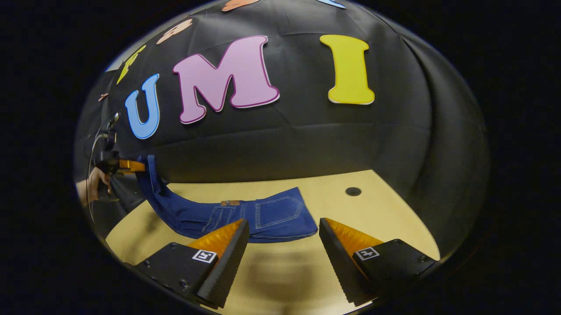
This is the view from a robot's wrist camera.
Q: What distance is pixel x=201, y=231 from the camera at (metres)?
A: 0.303 metres
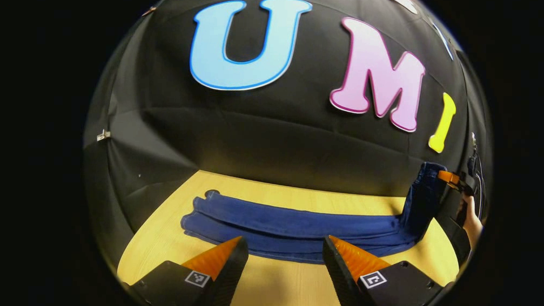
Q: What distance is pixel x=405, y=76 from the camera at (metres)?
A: 0.332 metres
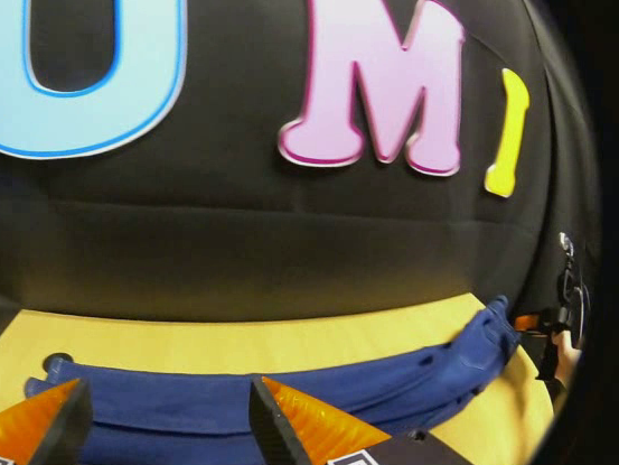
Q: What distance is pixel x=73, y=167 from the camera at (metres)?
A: 0.325 metres
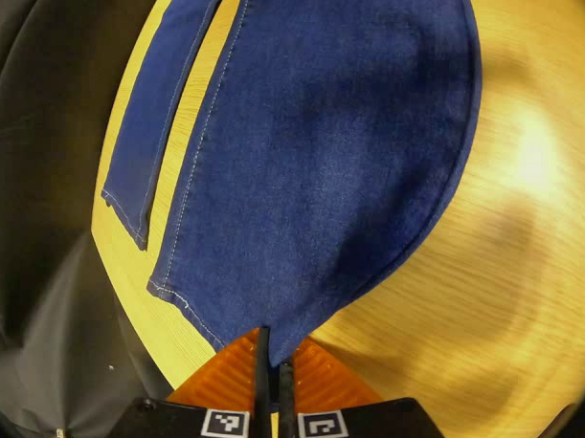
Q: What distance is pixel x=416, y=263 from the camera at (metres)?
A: 0.108 metres
